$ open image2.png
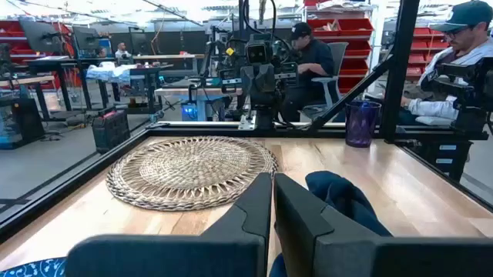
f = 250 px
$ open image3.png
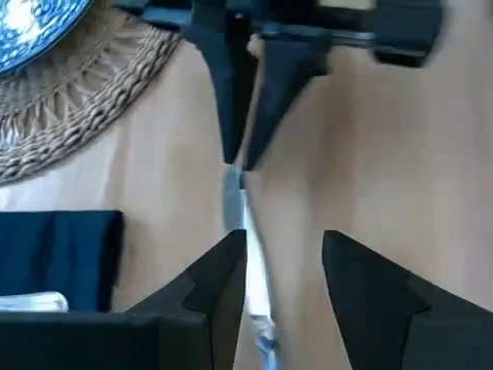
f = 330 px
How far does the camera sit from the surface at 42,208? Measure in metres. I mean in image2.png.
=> The camera is 0.41 m from the surface at 42,208.
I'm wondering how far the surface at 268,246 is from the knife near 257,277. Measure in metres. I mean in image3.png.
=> Straight line: 0.02 m.
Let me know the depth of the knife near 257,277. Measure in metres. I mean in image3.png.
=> 0.20 m, roughly.
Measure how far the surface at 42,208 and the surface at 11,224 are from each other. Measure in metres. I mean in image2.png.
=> That's roughly 0.05 m.
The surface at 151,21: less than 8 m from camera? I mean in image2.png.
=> yep
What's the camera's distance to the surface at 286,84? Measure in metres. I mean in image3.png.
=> Maybe 0.18 m.
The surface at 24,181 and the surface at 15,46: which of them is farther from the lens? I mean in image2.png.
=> It's the surface at 15,46.
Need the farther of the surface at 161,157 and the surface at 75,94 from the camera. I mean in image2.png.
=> The surface at 75,94 is further.
